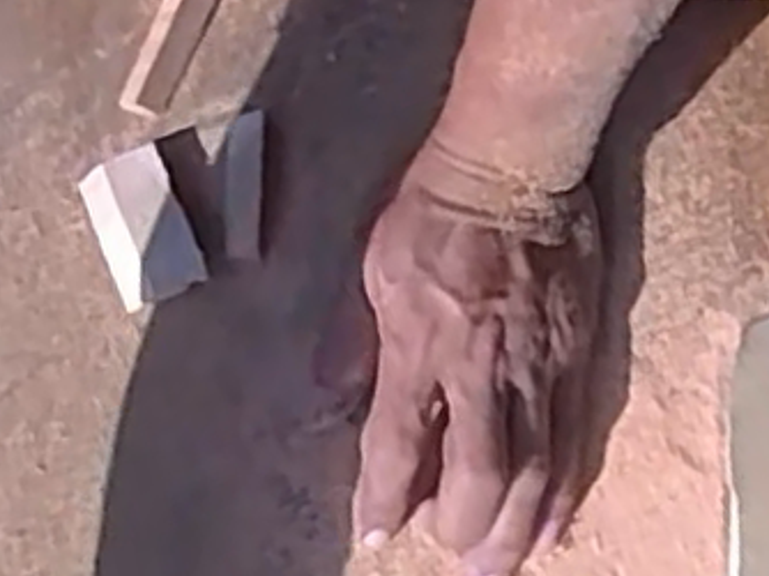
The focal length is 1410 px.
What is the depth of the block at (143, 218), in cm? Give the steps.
Edges: (112, 156), (172, 297)
Real size ≈ 5.8 cm
Size in the image = √((172 − 112)² + (297 − 156)²) = 153 px
Distance from the camera = focal length × real size / size in the image = 1410 × 5.8 / 153 = 53.5 cm
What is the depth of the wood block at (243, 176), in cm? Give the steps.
Edges: (245, 112), (238, 261)
Real size ≈ 5.8 cm
Size in the image = √((245 − 238)² + (261 − 112)²) = 149 px
Distance from the camera = focal length × real size / size in the image = 1410 × 5.8 / 149 = 54.9 cm
